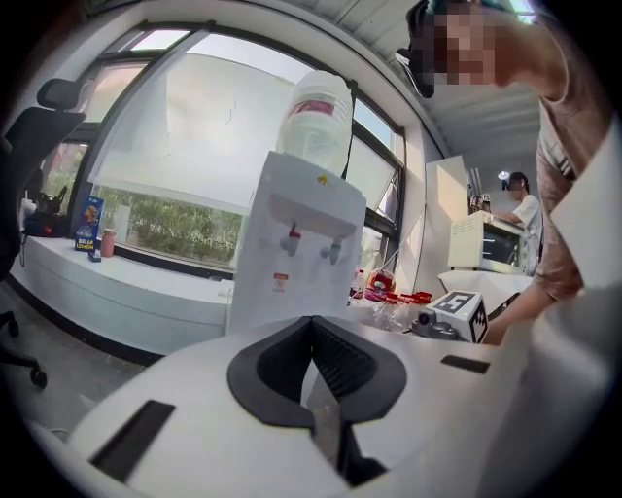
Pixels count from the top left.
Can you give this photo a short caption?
A robot gripper faces a white water dispenser in a bright room with people nearby.
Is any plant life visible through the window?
Yes, green bushes
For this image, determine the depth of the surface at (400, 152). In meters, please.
1.52 metres
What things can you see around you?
Water dispenser, office chair, windows, window blind, two people, microwave-like appliance, blue box, cube with black-and-white markers
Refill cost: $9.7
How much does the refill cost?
$9.7
